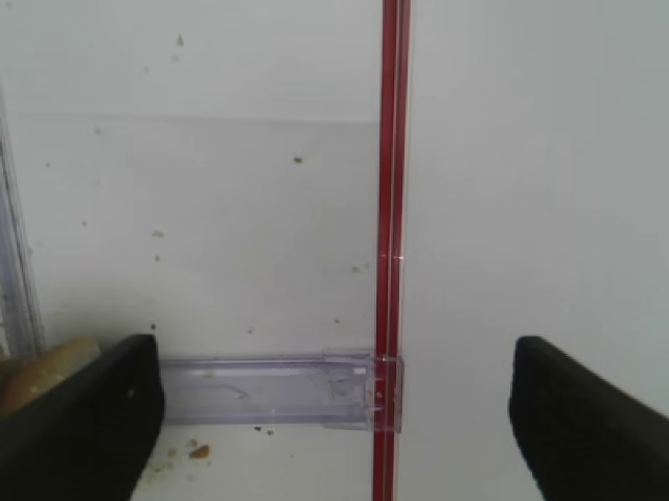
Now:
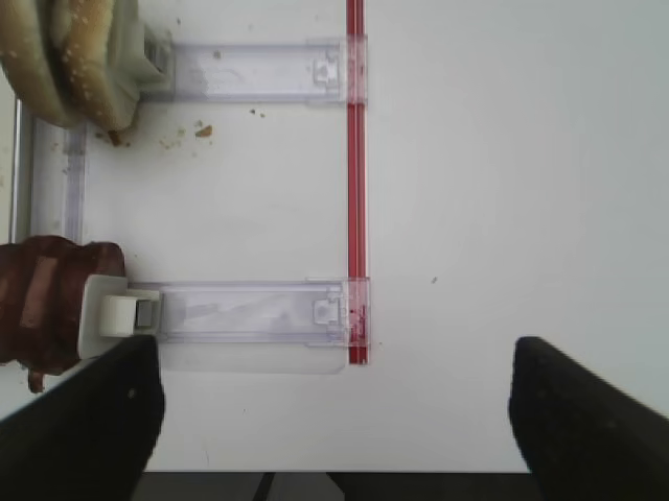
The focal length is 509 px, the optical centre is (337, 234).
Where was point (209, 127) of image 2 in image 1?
[205, 447]
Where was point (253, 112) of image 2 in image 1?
[258, 429]
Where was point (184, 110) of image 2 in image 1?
[175, 430]
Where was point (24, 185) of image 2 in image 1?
out of view
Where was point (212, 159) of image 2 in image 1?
[212, 480]
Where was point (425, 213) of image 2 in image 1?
out of view
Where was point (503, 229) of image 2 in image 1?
out of view
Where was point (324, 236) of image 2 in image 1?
out of view
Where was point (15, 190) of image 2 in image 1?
out of view
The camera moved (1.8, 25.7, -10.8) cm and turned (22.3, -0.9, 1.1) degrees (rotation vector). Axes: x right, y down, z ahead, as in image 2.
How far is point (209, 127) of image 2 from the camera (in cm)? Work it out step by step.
Same point in image 1: (205, 447)
Lens distortion: small
With the camera's turn undone = (205, 447) rotated by (-22.3, 0.9, -1.1) degrees = (182, 745)
Disparity in y = 745 - 127 = 618 px
Pixels from centre = 745 - 234 = 511 px
Depth = (focal length · move down - pixels from centre · move ahead) / disparity = (509 · 25.7 - 511 · (-10.8)) / 618 = (13081.3 - (-5518.8)) / 618 = 18600.1 / 618 = 30.1 cm
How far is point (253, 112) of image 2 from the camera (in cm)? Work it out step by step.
Same point in image 1: (258, 429)
Lens distortion: small
With the camera's turn undone = (258, 429) rotated by (-22.3, 0.9, -1.1) degrees = (252, 714)
Disparity in y = 714 - 112 = 602 px
Pixels from centre = 714 - 234 = 480 px
Depth = (focal length · move down - pixels from centre · move ahead) / disparity = (509 · 25.7 - 480 · (-10.8)) / 602 = (13081.3 - (-5184)) / 602 = 18265.3 / 602 = 30.3 cm
